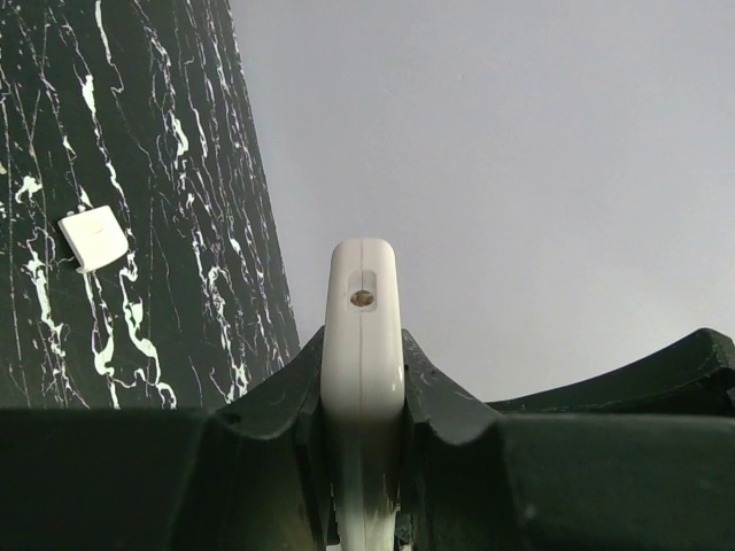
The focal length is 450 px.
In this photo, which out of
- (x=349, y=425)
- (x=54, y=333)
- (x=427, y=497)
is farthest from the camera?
(x=54, y=333)

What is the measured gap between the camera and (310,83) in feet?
2.392

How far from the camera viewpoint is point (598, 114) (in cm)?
70.3

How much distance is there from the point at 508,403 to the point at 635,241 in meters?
0.663

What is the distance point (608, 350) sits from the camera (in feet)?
2.504

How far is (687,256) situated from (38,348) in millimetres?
858

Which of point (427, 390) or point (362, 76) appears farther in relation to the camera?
point (362, 76)

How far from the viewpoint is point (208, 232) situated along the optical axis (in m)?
0.464

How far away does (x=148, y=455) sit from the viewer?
0.032m

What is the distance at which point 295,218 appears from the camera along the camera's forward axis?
752mm

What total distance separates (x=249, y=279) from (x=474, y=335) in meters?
0.408

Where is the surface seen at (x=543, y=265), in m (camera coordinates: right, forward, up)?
(0.292, 0.748, 0.024)

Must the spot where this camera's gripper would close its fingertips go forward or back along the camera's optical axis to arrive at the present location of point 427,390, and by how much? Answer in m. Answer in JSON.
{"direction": "back", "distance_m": 0.058}

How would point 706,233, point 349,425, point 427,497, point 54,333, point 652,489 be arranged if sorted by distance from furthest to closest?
point 706,233 > point 54,333 > point 349,425 > point 427,497 > point 652,489

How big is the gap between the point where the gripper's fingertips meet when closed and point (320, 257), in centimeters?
63.1

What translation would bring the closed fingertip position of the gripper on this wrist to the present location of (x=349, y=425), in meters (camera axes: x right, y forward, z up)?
(-0.002, -0.064, -0.008)

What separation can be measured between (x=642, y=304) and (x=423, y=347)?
375mm

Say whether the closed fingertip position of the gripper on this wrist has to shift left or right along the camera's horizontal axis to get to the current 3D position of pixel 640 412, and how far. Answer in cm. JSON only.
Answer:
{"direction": "right", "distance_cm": 10.2}

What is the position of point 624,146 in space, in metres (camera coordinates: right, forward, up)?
(0.407, 0.707, 0.213)

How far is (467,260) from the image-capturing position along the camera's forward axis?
0.756m

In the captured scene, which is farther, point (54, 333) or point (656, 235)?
point (656, 235)

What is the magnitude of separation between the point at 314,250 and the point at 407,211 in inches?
6.74

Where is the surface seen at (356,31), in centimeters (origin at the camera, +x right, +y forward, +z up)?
(-2.0, 71.3, 39.8)

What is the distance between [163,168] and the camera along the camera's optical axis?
0.393 meters

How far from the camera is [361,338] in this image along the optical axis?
0.094 meters

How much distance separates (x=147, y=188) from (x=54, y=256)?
123mm

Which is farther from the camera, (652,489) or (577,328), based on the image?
(577,328)
